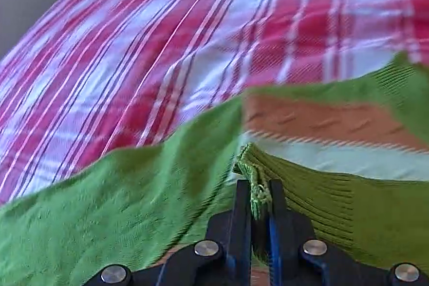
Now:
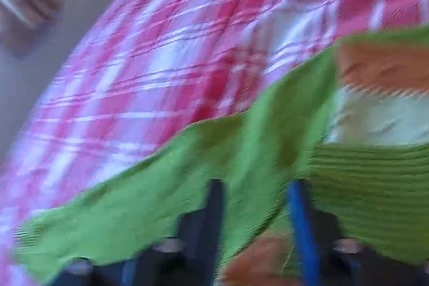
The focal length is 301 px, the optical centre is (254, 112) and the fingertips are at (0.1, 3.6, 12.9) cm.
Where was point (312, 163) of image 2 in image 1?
[218, 192]
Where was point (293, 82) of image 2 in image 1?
[204, 122]
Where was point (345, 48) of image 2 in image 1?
[251, 98]
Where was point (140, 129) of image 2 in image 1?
[64, 148]
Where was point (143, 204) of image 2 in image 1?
[66, 220]
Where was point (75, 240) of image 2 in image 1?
out of view
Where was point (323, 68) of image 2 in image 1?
[232, 113]
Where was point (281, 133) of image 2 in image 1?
[192, 165]
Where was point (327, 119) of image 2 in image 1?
[233, 156]
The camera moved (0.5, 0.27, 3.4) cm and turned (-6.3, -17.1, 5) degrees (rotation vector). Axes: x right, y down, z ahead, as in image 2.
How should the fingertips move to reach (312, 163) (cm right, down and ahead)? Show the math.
Match in image 1: (218, 192)
Lens distortion: small
Without the rotation = (218, 192) rotated by (6.3, 17.1, -5) degrees = (314, 157)
Parallax in y = 157 - 163 = -6 px, too small to triangulate
Depth by eye ≈ 15.8 cm
Right of the camera = (x - centre x) × depth / focal length = (312 - 254) × 15.8 / 301 = 3.0 cm
Down from the camera = (y - centre y) × depth / focal length = (163 - 112) × 15.8 / 301 = 2.7 cm
From the fingertips = (right, down, depth) - fingertips = (3.0, 2.7, 15.8) - (0.1, 3.6, 12.9) = (2.9, -0.9, 2.9) cm
Is that point where the fingertips would close? no
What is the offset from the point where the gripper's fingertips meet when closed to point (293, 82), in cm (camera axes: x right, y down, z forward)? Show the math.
Match in image 1: (204, 122)
Lens distortion: small
Without the rotation = (204, 122) rotated by (6.3, 17.1, -5) degrees = (294, 89)
Parallax in y = 89 - 82 = 7 px, too small to triangulate
Depth by eye ≈ 20.6 cm
Right of the camera = (x - centre x) × depth / focal length = (293 - 254) × 20.6 / 301 = 2.7 cm
Down from the camera = (y - centre y) × depth / focal length = (82 - 112) × 20.6 / 301 = -2.1 cm
From the fingertips = (right, down, depth) - fingertips = (2.7, -2.1, 20.6) - (0.1, 3.6, 12.9) = (2.6, -5.7, 7.7) cm
Is that point where the fingertips would close? no
